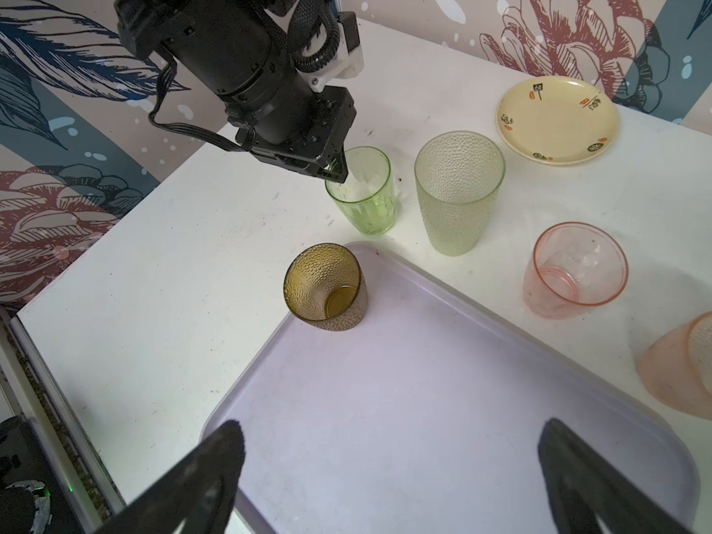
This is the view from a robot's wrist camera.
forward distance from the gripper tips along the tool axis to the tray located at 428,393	15.1 centimetres
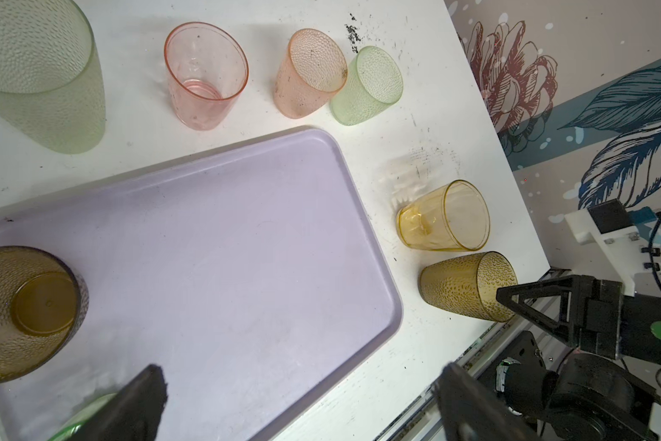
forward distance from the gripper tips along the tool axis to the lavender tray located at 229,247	19.8 centimetres
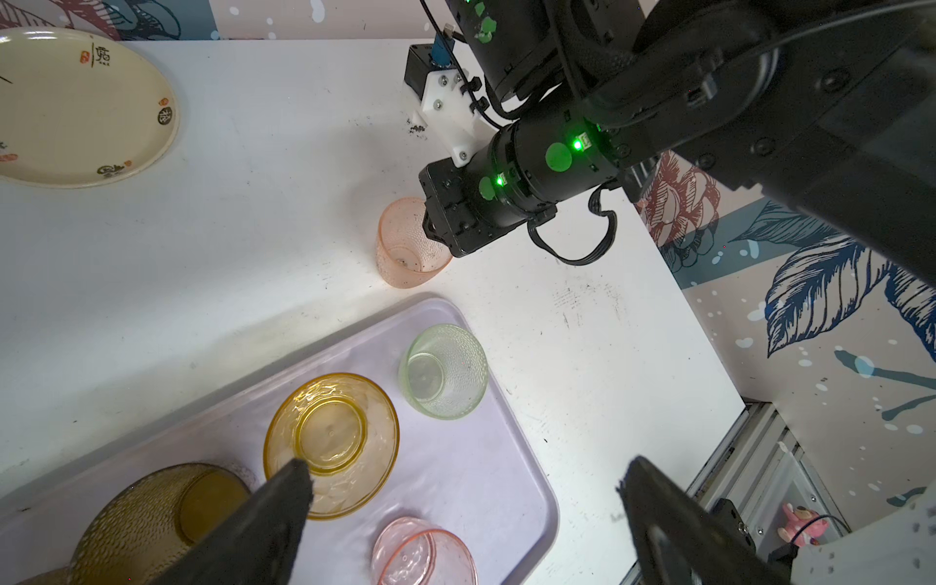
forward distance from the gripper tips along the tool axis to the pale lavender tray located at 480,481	15.2 centimetres
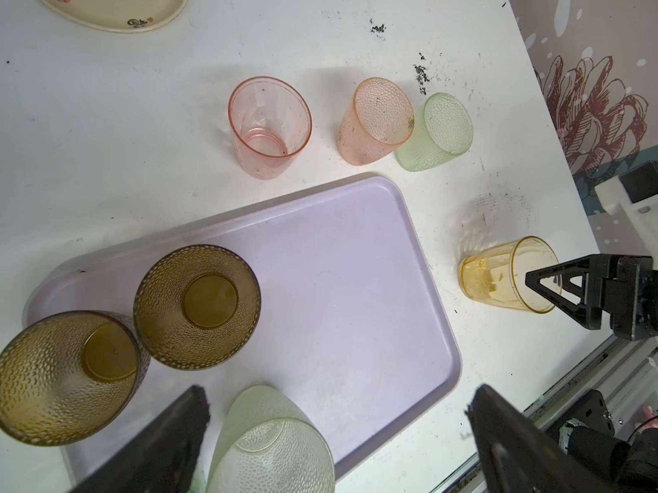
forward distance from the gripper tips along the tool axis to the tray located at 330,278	20.7 centimetres
